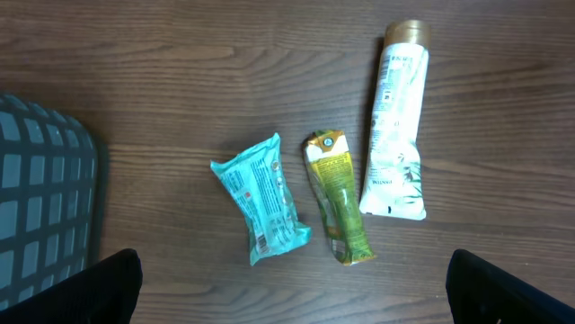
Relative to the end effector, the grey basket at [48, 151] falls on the left.
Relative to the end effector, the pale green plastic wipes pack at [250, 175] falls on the left.
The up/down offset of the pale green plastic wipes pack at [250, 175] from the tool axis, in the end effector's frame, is 7.9cm down.
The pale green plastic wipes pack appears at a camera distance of 31.6cm.
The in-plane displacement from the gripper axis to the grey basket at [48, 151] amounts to 20.0cm left and 2.5cm down.
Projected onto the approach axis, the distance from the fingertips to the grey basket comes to 14.9cm.
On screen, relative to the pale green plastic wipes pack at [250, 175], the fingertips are lower.
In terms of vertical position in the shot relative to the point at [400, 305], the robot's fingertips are further up.
